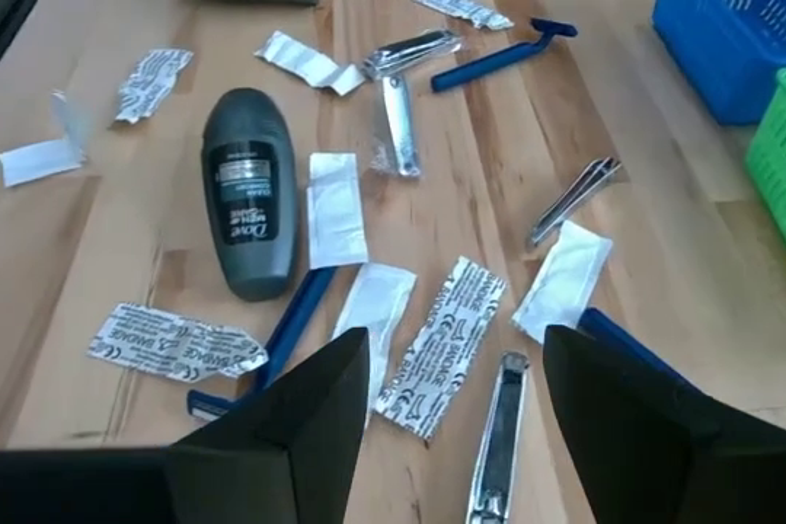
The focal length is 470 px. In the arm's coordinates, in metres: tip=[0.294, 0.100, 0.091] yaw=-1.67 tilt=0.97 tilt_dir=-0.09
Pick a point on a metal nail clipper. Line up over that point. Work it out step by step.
Metal nail clipper: at (492, 481)
Spot straight below the gripper: (449, 450)
Error right in the picture ≈ 0.016 m
Error up in the picture ≈ -0.012 m
Picture right, in the arm's axes = (cos(yaw), sin(yaw)) = (cos(-1.67), sin(-1.67)) = (-0.099, -0.995)
Picture up, in the arm's axes = (-sin(yaw), cos(yaw)) = (0.995, -0.099)
Move = error right × picture right + error up × picture up = 0.016 × (-0.099, -0.995) + (-0.012) × (0.995, -0.099) = (-0.014, -0.015) m
Target = tip + move = (0.294, 0.100) + (-0.014, -0.015) = (0.280, 0.085) m
Length of the move = √((-0.014)² + (-0.015)²) = 0.021 m
Lined up before the move (within 0.02 m)? 0.021 ≥ 0.02, so no
